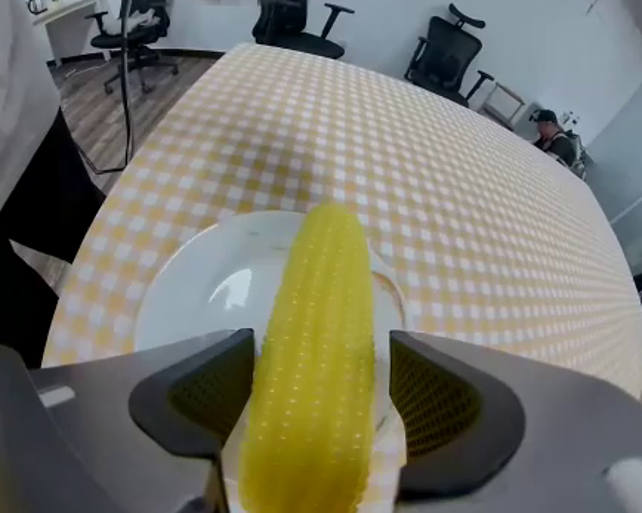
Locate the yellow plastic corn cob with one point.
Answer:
(312,333)

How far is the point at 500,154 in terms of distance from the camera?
0.315 m

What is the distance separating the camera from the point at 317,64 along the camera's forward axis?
0.293m

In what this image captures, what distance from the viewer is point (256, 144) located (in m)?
0.185

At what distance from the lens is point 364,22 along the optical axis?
4.054 feet

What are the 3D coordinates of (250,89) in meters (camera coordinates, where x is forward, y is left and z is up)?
(0.220, 0.088, 0.202)

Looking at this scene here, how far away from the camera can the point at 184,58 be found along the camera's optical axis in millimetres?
1405

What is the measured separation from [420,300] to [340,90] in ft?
0.962

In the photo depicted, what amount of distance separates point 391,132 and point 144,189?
10.65 inches

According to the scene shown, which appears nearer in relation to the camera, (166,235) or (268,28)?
(166,235)

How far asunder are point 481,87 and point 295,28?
1.960 m

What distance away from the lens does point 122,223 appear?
12.7 centimetres

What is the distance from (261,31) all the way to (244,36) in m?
0.646

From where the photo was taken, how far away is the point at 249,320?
128 mm

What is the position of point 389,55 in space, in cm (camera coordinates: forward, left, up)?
(147.0, -63.5, 178.1)

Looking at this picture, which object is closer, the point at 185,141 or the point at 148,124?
the point at 185,141

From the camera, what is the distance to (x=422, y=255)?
175mm

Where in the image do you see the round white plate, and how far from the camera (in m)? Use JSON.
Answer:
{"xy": [176, 278], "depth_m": 0.117}

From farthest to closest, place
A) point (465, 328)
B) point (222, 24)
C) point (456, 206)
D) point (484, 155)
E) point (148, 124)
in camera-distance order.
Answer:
point (222, 24)
point (148, 124)
point (484, 155)
point (456, 206)
point (465, 328)
